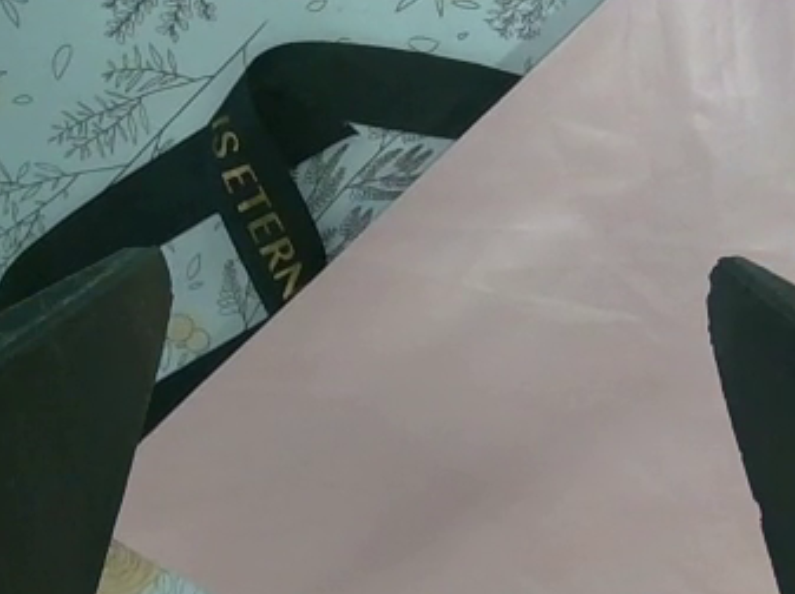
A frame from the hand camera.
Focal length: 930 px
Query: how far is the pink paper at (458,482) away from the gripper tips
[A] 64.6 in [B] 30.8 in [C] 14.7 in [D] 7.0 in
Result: D
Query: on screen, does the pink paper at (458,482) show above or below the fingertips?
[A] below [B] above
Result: A
